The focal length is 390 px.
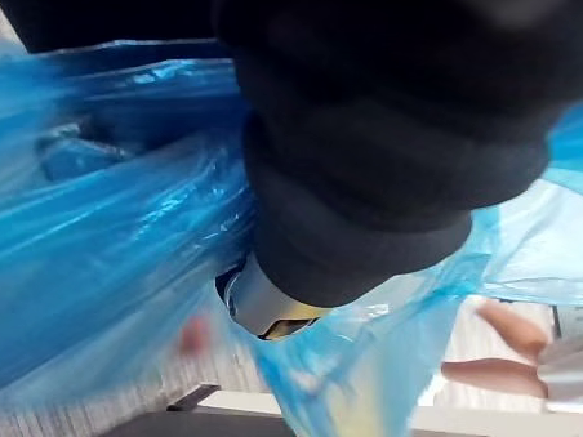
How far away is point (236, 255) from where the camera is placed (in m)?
0.106

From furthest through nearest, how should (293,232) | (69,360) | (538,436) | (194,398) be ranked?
(194,398), (538,436), (69,360), (293,232)

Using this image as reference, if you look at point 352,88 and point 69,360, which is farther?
point 69,360

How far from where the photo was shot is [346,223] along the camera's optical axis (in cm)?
7.2

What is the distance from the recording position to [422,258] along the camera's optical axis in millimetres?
78

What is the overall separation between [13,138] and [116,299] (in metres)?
0.052

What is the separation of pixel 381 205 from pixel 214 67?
53mm

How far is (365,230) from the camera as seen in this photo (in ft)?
0.236

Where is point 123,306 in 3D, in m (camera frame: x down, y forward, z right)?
(0.026, 0.109, -0.049)

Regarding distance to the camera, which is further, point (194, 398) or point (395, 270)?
point (194, 398)

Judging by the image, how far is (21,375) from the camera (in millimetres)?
114

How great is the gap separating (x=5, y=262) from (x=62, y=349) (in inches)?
1.28

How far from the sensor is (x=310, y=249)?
78mm

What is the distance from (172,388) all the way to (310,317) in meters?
0.739

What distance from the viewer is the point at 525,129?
0.055m

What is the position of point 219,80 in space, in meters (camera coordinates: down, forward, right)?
(-0.031, 0.093, -0.017)

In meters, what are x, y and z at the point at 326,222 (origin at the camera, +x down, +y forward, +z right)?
(0.001, 0.072, 0.006)

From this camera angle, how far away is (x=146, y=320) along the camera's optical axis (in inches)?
4.66

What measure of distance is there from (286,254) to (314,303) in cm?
1.3

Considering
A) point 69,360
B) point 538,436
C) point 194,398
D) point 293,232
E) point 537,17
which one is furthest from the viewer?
point 194,398

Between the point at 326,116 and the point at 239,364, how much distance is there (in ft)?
2.902

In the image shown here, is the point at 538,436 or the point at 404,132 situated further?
the point at 538,436

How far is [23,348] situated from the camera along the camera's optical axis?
10.8 cm
